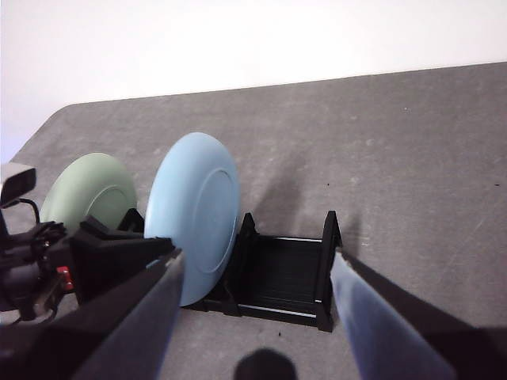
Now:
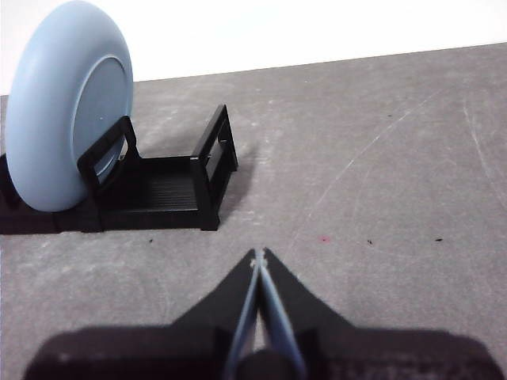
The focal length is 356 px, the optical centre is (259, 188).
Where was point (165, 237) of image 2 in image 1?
[290, 333]
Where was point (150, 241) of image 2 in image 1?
[279, 334]
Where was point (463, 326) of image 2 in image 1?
out of view
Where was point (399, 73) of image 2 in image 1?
out of view
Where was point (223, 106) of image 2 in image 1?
[333, 214]
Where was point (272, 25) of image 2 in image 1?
[369, 35]
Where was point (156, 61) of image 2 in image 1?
[247, 71]
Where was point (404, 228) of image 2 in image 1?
hidden
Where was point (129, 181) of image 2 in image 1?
[251, 258]
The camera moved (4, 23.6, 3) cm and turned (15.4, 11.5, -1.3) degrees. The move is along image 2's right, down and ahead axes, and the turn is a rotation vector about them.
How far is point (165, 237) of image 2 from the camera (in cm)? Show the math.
In image 1: (290, 333)
Lens distortion: small
With the camera's turn undone = (290, 333) rotated by (-15.4, -11.5, 1.3) degrees = (212, 463)
Parallax in y = 463 − 237 = 226 px
Pixels from centre = 463 − 188 = 275 px
Depth = (focal length × move down − pixels from centre × move ahead) ÷ parallax = (356 × 23.6 − 275 × 3) ÷ 226 = (8401.6 − 825) ÷ 226 = 7576.6 ÷ 226 = 33.5 cm
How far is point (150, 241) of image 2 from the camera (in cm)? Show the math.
In image 1: (279, 334)
Lens distortion: small
With the camera's turn undone = (279, 334) rotated by (-15.4, -11.5, 1.3) degrees = (199, 466)
Parallax in y = 466 − 241 = 225 px
Pixels from centre = 466 − 188 = 278 px
Depth = (focal length × move down − pixels from centre × move ahead) ÷ parallax = (356 × 23.6 − 278 × 3) ÷ 225 = (8401.6 − 834) ÷ 225 = 7567.6 ÷ 225 = 33.6 cm
